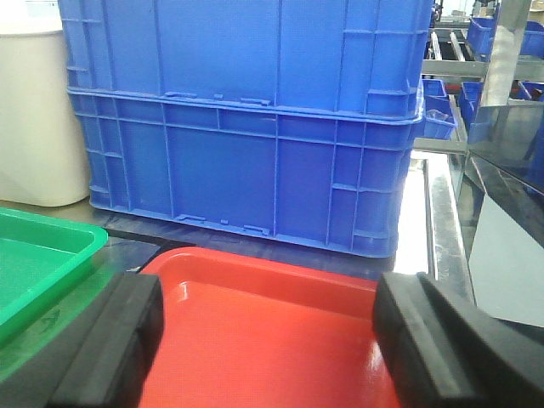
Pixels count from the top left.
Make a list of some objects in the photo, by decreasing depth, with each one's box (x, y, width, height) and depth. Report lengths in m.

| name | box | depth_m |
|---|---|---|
| white cylindrical container | [0, 19, 89, 188] | 0.548 |
| green plastic tray | [0, 207, 108, 139] | 0.470 |
| blue plastic crate | [69, 88, 354, 170] | 0.458 |
| blue plastic crate | [59, 0, 374, 119] | 0.404 |
| red plastic tray | [139, 247, 261, 161] | 0.372 |

